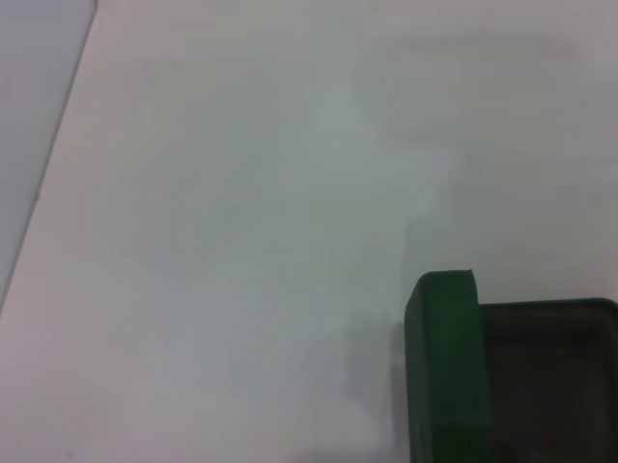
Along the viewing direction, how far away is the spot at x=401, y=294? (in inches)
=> 10.4 inches
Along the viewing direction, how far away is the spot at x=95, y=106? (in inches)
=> 14.5 inches
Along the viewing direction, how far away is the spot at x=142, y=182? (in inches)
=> 13.3 inches
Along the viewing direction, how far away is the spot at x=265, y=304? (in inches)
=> 11.3 inches
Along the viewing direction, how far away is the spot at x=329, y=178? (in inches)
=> 11.5 inches
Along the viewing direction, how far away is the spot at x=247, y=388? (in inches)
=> 10.9 inches
